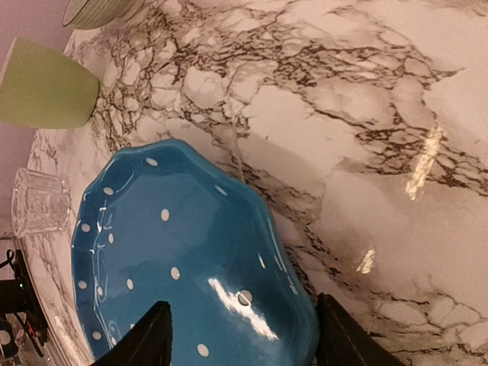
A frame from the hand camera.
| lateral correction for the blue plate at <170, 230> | left |
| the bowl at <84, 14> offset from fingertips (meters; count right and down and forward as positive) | -0.13, -0.14, 0.16 |
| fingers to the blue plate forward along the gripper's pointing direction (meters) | 0.05 |
